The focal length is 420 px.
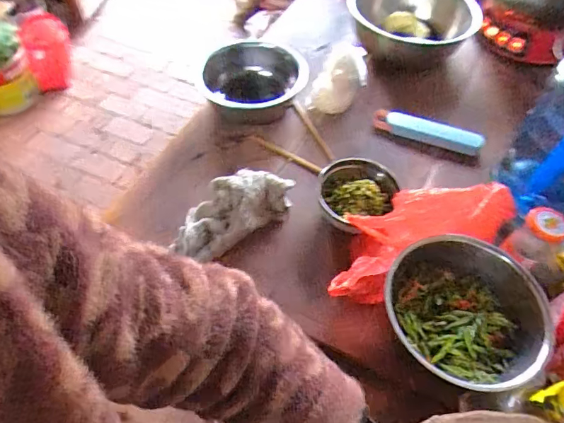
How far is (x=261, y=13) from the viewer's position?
2.096 meters

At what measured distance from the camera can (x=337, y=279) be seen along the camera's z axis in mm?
592

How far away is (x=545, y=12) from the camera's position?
937mm

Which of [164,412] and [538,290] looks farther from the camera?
[164,412]

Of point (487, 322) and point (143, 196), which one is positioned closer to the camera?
point (487, 322)

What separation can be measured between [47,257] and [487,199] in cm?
63.3

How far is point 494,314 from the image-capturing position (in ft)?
2.035

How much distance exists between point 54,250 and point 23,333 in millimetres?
50

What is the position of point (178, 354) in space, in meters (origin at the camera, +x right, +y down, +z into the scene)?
(-0.067, 0.092, 0.273)

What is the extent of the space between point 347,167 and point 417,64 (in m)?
0.427

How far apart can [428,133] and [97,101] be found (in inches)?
59.42

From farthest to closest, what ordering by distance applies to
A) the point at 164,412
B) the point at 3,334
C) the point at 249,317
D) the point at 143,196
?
the point at 164,412 → the point at 143,196 → the point at 249,317 → the point at 3,334

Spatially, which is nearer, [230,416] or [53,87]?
[230,416]

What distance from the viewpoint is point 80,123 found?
1.814 meters

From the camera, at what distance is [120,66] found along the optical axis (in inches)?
77.15

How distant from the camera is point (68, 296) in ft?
0.679

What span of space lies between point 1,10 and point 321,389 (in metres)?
2.050

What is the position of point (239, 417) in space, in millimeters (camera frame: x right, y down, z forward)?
(-33, 160, 329)

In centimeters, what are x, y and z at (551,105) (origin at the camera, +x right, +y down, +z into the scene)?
(41.7, -16.5, 65.5)

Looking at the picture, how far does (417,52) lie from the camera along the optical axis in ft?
3.192

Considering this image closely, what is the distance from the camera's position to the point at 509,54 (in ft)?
3.379

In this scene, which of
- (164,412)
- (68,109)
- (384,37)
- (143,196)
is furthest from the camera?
(68,109)

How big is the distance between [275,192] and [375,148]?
0.288 metres
